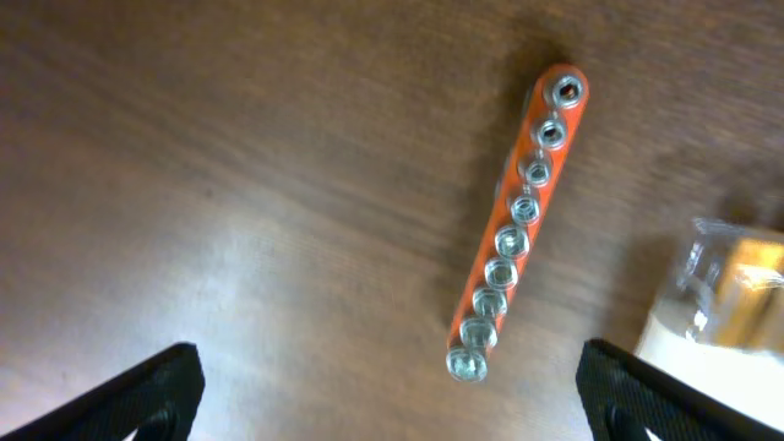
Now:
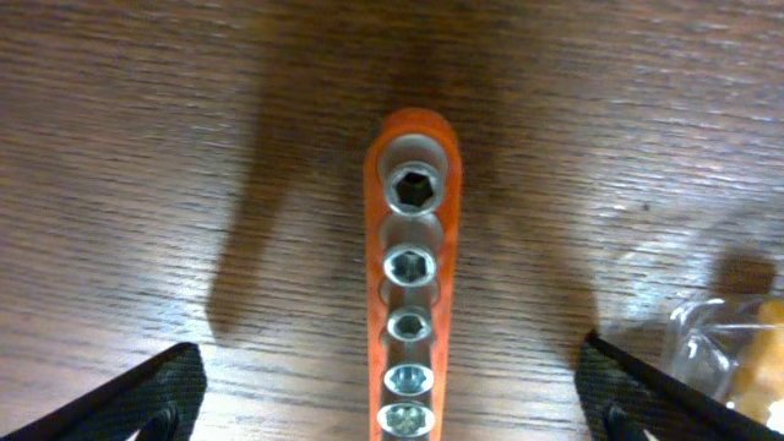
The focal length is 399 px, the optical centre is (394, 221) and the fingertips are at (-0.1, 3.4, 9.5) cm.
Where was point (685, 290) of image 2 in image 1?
[696, 215]
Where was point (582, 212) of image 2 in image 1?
[642, 149]
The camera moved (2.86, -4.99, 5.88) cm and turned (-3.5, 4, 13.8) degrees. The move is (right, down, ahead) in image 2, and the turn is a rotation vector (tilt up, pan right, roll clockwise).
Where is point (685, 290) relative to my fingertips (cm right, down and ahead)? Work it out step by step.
Match in image 1: (696, 215)
Lens distortion: small
With the camera's turn undone = (696, 215) rotated by (3.5, -4, -13.8) degrees = (644, 126)
Parallax in y = 126 − 290 = -164 px
Pixels from centre = 126 − 221 = -95 px
Depth = (focal length × move down − pixels from centre × move ahead) / parallax = (399 × (-4.99) − (-95) × 5.88) / (-164) = (-1991.01 − (-558.6)) / (-164) = -1432.41 / (-164) = 8.7 cm
Right of the camera = (x − centre x) × depth / focal length = (685 − 394) × 8.7 / 399 = 6.3 cm
Down from the camera = (y − centre y) × depth / focal length = (290 − 221) × 8.7 / 399 = 1.5 cm
Offset = (right, down, depth) − fingertips = (6.3, 1.5, 8.7) − (-0.1, 3.4, 9.5) = (6.4, -1.9, -0.8) cm
Would closing now pinch that exact spot? no
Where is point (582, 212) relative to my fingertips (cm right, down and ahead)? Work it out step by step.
Match in image 1: (642, 149)
Lens distortion: small
With the camera's turn undone = (642, 149) rotated by (3.5, -4, -13.8) degrees = (583, 74)
Parallax in y = 74 − 212 = -138 px
Pixels from centre = 74 − 221 = -147 px
Depth = (focal length × move down − pixels from centre × move ahead) / parallax = (399 × (-4.99) − (-147) × 5.88) / (-138) = (-1991.01 − (-864.36)) / (-138) = -1126.65 / (-138) = 8.2 cm
Right of the camera = (x − centre x) × depth / focal length = (582 − 394) × 8.2 / 399 = 3.9 cm
Down from the camera = (y − centre y) × depth / focal length = (212 − 221) × 8.2 / 399 = -0.2 cm
Offset = (right, down, depth) − fingertips = (3.9, -0.2, 8.2) − (-0.1, 3.4, 9.5) = (4.0, -3.6, -1.3) cm
Would closing now pinch that exact spot? no
